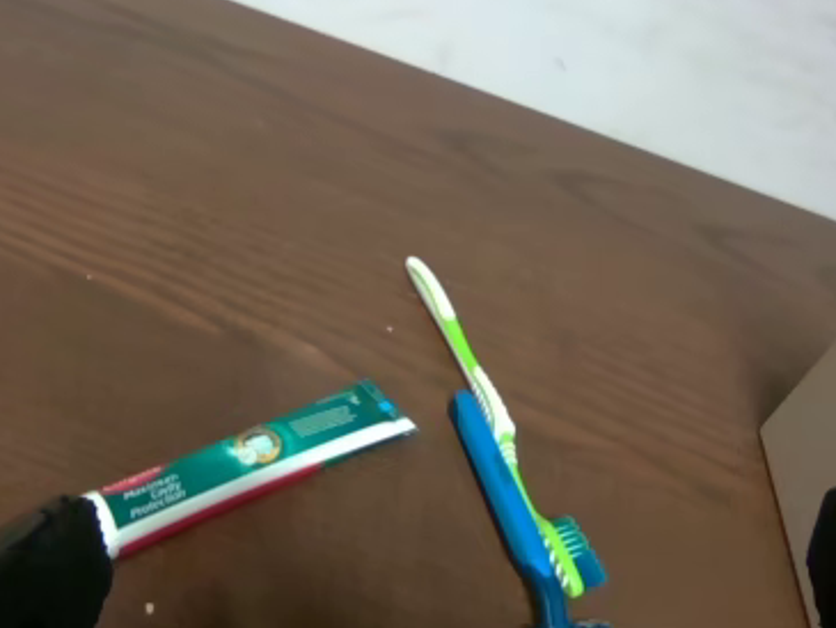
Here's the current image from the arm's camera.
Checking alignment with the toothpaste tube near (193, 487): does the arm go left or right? Pretty sure it's left.
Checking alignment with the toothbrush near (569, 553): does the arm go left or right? Pretty sure it's right.
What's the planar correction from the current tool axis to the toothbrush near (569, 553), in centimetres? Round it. The alignment correction needed for the toothbrush near (569, 553) in gripper coordinates is 5 cm to the right and 14 cm down.
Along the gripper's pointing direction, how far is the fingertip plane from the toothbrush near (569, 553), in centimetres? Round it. About 13 cm.
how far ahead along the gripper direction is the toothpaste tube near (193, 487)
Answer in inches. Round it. Approx. 4 in.
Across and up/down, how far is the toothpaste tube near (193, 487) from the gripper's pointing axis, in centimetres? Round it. It's 8 cm to the left and 10 cm down in the gripper's frame.
